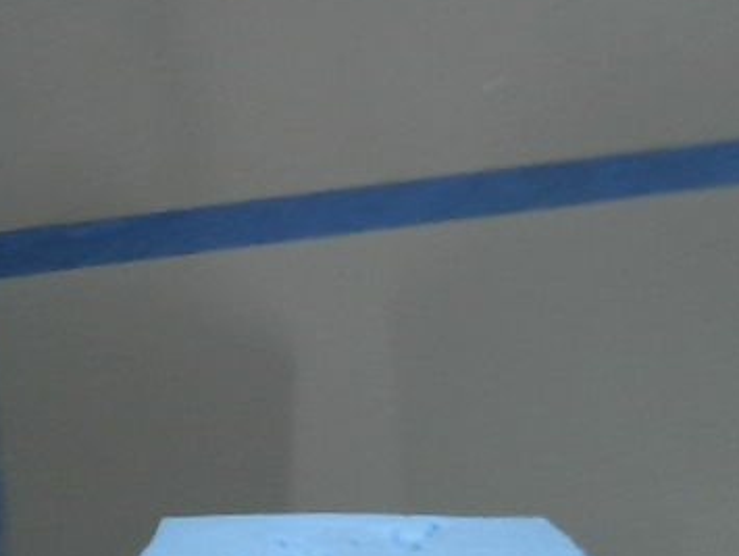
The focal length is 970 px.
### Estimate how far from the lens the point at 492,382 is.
Roughly 209 mm

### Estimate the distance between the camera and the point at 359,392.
Roughly 205 mm

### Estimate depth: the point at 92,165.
Roughly 199 mm

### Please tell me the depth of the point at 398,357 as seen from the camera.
Roughly 206 mm

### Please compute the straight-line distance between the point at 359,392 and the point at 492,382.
Roughly 29 mm

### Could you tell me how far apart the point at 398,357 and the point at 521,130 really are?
Roughly 55 mm

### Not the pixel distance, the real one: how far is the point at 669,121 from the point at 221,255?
Roughly 100 mm

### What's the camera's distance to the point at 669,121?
Roughly 215 mm

